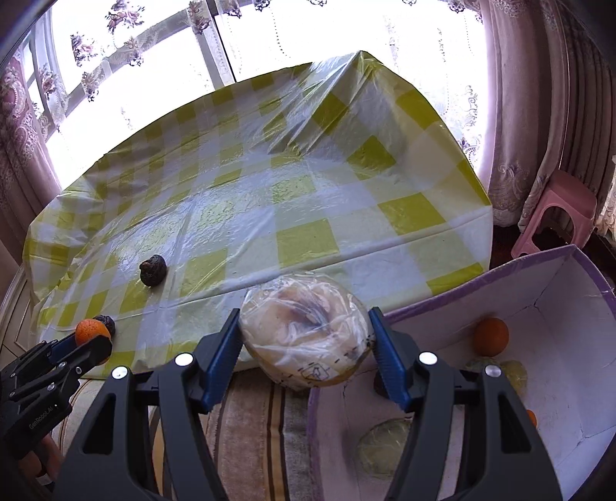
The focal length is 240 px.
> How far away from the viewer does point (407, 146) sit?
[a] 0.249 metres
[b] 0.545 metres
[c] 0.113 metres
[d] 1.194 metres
[a]
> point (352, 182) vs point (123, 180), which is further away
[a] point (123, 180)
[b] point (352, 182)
[a]
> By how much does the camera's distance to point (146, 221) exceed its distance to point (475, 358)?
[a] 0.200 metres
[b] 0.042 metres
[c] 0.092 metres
[a]
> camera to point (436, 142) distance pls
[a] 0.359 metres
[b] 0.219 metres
[b]
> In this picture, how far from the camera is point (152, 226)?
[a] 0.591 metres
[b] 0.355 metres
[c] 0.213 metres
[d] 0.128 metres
[b]
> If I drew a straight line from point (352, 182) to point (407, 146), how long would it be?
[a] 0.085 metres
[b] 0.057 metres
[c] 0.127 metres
[a]
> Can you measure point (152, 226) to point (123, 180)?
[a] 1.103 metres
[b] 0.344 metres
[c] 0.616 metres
[b]
